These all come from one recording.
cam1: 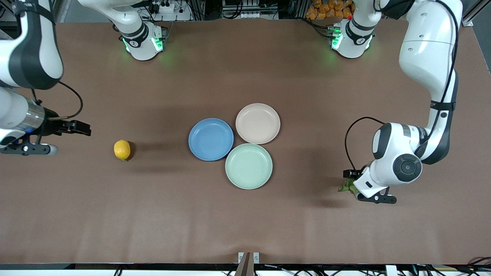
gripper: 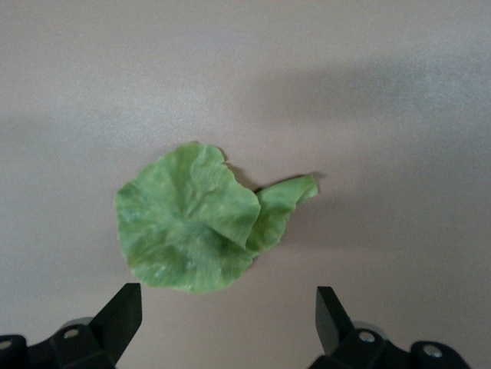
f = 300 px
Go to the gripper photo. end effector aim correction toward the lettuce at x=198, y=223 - left by 1.0 in, up by 1.2 in
